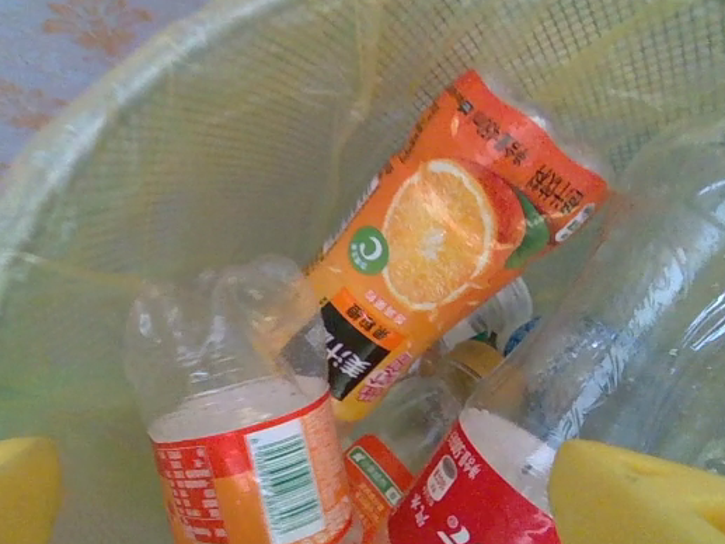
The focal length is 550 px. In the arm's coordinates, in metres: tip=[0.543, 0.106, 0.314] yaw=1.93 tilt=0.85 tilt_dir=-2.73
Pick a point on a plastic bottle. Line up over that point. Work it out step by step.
Plastic bottle: at (635, 366)
Going straight down, the gripper lands at: (316, 472)
Error right in the picture ≈ 0.089 m
Error up in the picture ≈ 0.027 m
Picture right, in the arm's axes = (cos(yaw), sin(yaw)) = (cos(1.93), sin(1.93)) = (-0.352, 0.936)
Picture up, in the arm's axes = (-sin(yaw), cos(yaw)) = (-0.936, -0.352)
Move = error right × picture right + error up × picture up = 0.089 × (-0.352, 0.936) + 0.027 × (-0.936, -0.352) = (-0.057, 0.074) m
Target = tip + move = (0.543, 0.106) + (-0.057, 0.074) = (0.486, 0.180) m
Length of the move = √((-0.057)² + 0.074²) = 0.093 m
Already lined up (within 0.02 m)? 0.093 ≥ 0.02, so no
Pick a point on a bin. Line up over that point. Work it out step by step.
Bin: at (230, 143)
Going straight down, the gripper lands at: (316, 472)
Error right in the picture ≈ -0.026 m
Error up in the picture ≈ 0.095 m
Picture right, in the arm's axes = (cos(yaw), sin(yaw)) = (cos(1.93), sin(1.93)) = (-0.352, 0.936)
Picture up, in the arm's axes = (-sin(yaw), cos(yaw)) = (-0.936, -0.352)
Move = error right × picture right + error up × picture up = -0.026 × (-0.352, 0.936) + 0.095 × (-0.936, -0.352) = (-0.080, -0.058) m
Target = tip + move = (0.543, 0.106) + (-0.080, -0.058) = (0.463, 0.048) m
Length of the move = √((-0.080)² + (-0.058)²) = 0.099 m
Already lined up (within 0.02 m)? 0.099 ≥ 0.02, so no
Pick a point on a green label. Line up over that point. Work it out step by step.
Green label: at (368, 244)
Going straight down, the gripper lands at: (316, 472)
Error right in the picture ≈ 0.017 m
Error up in the picture ≈ 0.070 m
Picture right, in the arm's axes = (cos(yaw), sin(yaw)) = (cos(1.93), sin(1.93)) = (-0.352, 0.936)
Picture up, in the arm's axes = (-sin(yaw), cos(yaw)) = (-0.936, -0.352)
Move = error right × picture right + error up × picture up = 0.017 × (-0.352, 0.936) + 0.070 × (-0.936, -0.352) = (-0.072, -0.009) m
Target = tip + move = (0.543, 0.106) + (-0.072, -0.009) = (0.471, 0.097) m
Length of the move = √((-0.072)² + (-0.009)²) = 0.073 m
Already lined up (within 0.02 m)? 0.073 ≥ 0.02, so no
